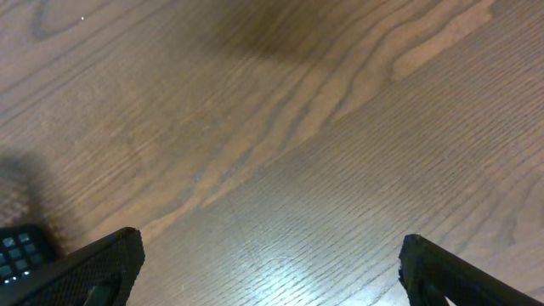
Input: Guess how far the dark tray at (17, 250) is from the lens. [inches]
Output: 10.3 in
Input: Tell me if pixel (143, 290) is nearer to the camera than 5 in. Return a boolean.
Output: false
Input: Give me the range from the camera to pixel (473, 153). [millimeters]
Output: 250 mm
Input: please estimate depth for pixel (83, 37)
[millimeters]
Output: 288 mm
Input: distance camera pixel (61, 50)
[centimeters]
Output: 29.0 cm
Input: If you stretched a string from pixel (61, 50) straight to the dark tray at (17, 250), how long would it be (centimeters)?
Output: 20.5 cm
